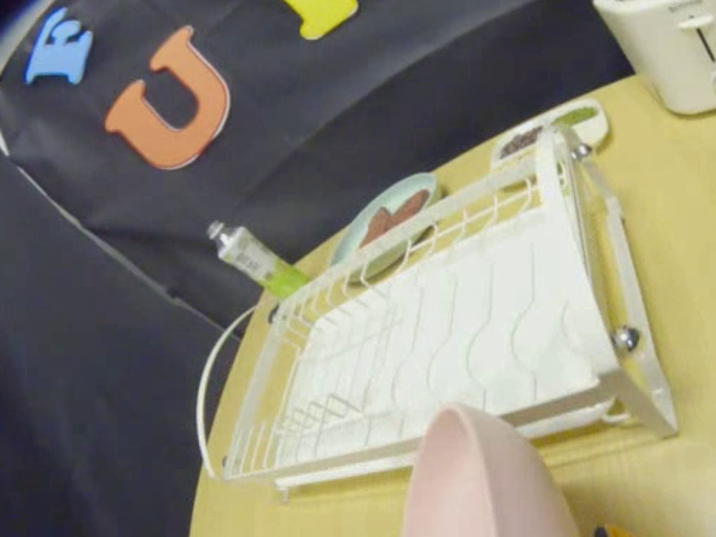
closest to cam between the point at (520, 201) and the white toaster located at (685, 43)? the white toaster located at (685, 43)
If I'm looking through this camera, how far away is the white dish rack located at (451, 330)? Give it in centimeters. 36.5 cm
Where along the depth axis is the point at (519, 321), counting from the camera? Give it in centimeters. 31.3 cm
